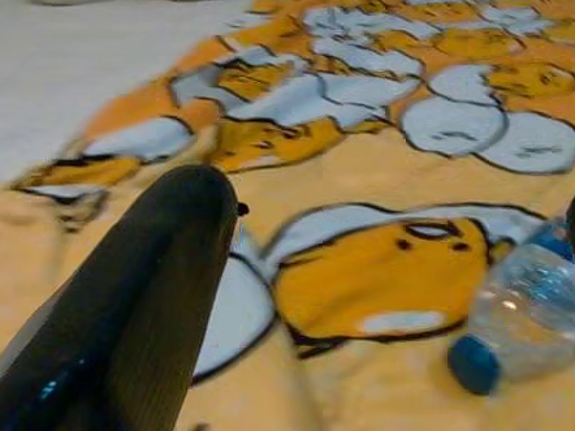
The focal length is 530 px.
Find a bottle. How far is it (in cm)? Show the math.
Pixel: (536, 310)
Edges: (494, 264), (539, 372)
Size in pixels = sqrt((539 - 494)^2 + (372 - 264)^2) = 117 px
True size ≈ 6.5 cm
Depth = focal length * true size / size in pixels = 530 * 6.5 / 117 = 29.4 cm
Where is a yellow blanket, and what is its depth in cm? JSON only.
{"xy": [400, 121], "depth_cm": 57.4}
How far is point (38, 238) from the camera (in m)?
0.347
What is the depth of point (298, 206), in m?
0.417
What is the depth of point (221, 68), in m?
0.705
